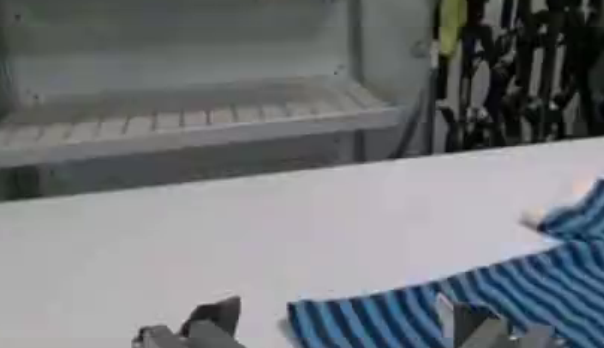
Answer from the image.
How far off is the surface at [120, 24] from whoever took this picture?
Answer: 49.3 inches
Q: distance between the surface at [410, 21] and the surface at [591, 268]?
Answer: 29.5 inches
Based on this photo, what's the distance between the surface at [97, 81] and the surface at [120, 24]?
Answer: 6.1 inches
I'm checking: the surface at [591, 268] further than 8 inches from the camera? (yes/no)
Answer: yes
